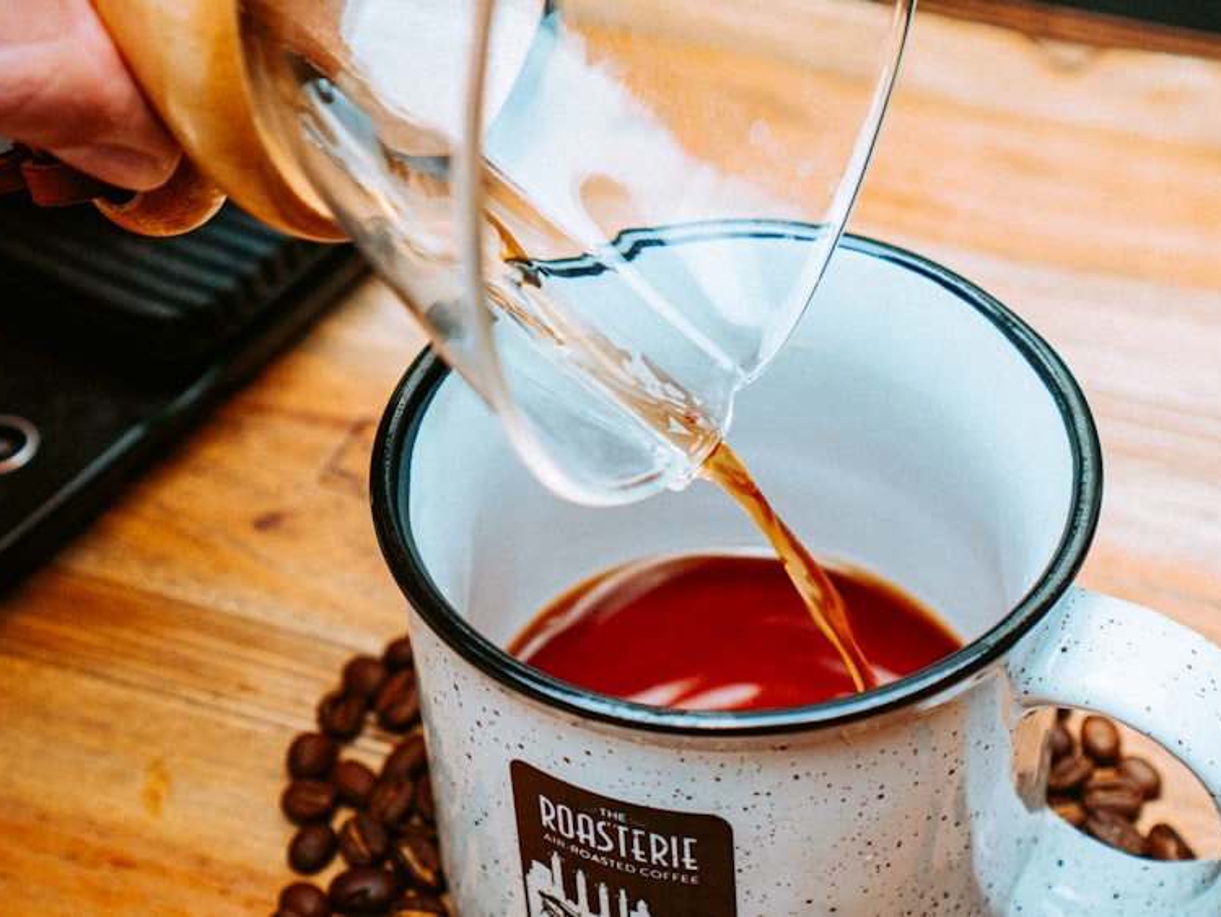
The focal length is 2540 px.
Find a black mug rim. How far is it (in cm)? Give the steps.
Pixel: (793, 717)
Opposite edges: (396, 580), (1099, 495)
Apparent size = √((1099 - 396)² + (580 - 495)²) = 708 px
Real size ≈ 9.1 cm
Depth = focal length × real size / apparent size = 2540 × 9.1 / 708 = 32.6 cm
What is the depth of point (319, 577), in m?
0.45
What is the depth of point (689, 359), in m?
0.37
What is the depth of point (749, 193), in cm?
37.4
